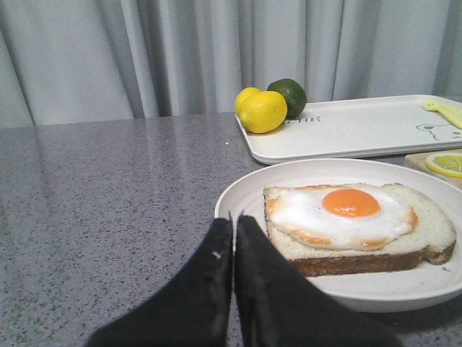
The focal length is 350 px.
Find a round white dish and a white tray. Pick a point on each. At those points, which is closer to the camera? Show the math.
Round white dish: pixel (426, 285), depth ≈ 22.0 cm
White tray: pixel (358, 128), depth ≈ 54.0 cm
Comparison: 22.0 < 54.0
Answer: round white dish
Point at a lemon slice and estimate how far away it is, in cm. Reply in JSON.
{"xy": [446, 163], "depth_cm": 35.3}
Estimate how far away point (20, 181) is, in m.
0.433
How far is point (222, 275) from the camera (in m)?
0.084
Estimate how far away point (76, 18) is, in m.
0.623
